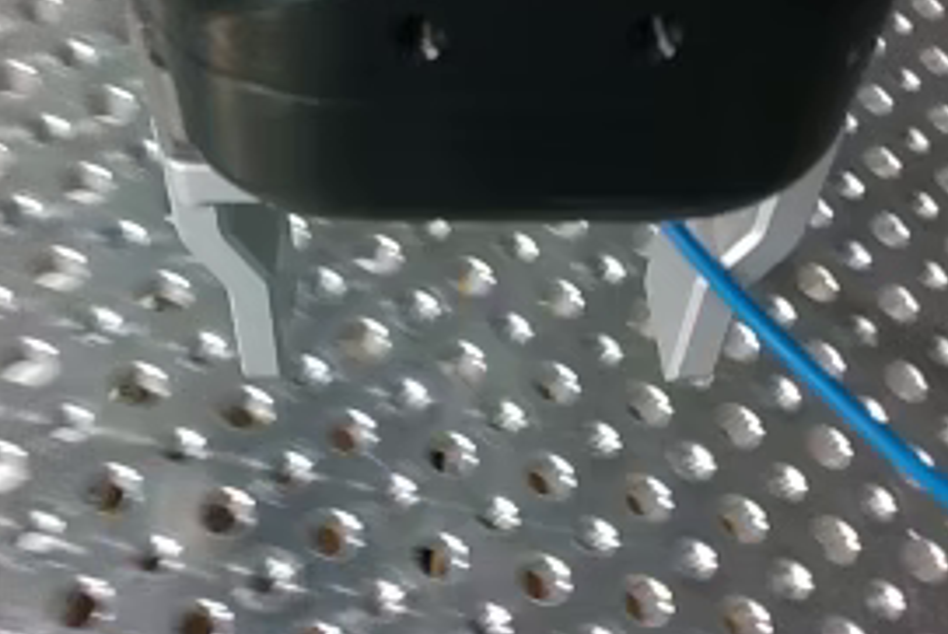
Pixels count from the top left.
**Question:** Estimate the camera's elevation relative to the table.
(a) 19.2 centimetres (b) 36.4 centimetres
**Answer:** (a)

